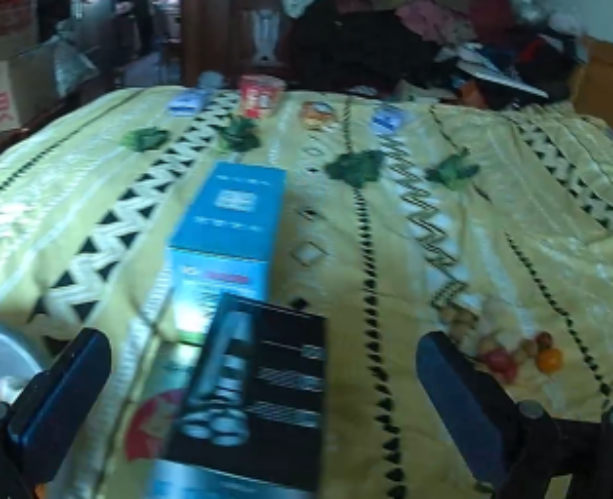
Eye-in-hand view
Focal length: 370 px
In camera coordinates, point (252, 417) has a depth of 213 mm.
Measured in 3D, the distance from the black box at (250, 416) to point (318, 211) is 449 mm.
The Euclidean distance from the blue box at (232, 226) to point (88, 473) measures 260 mm.
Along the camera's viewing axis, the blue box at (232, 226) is 316 mm out.
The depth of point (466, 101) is 1365 mm.
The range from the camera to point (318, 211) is 624 mm.
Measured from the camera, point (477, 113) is 1236 mm away.
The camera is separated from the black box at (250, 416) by 213 mm.
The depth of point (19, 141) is 1181 mm.
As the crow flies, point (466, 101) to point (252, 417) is 1545 mm.
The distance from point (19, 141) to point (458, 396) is 1766 mm.
